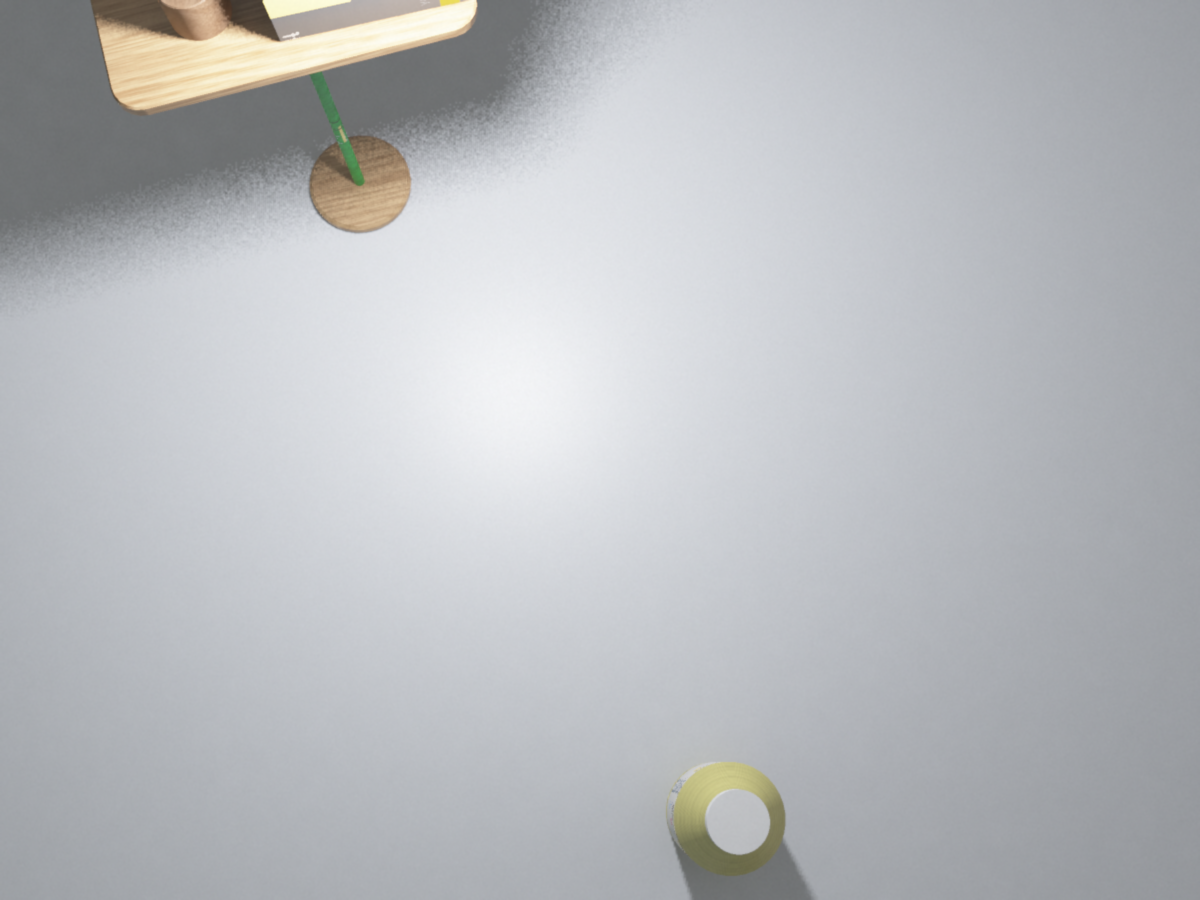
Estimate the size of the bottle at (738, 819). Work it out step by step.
Physical size ≈ 6.3 cm
Edge pixels: (666, 819), (785, 819)
Size in pixels = 785 - 666 = 119 px
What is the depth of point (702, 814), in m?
0.71
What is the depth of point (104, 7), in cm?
67.1
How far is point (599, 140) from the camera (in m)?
0.92
